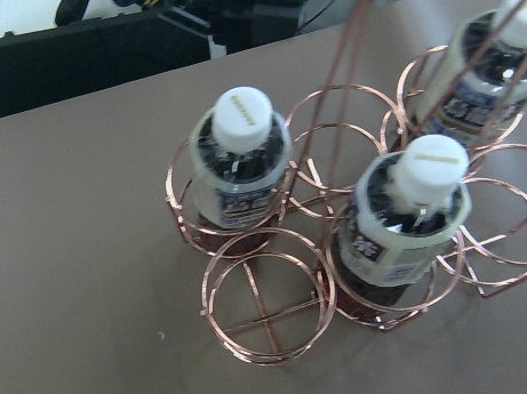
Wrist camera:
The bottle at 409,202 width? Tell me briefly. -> About 5.8 cm, judging by the image.
